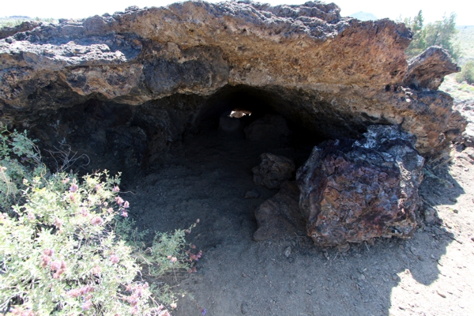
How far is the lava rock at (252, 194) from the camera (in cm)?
371.1
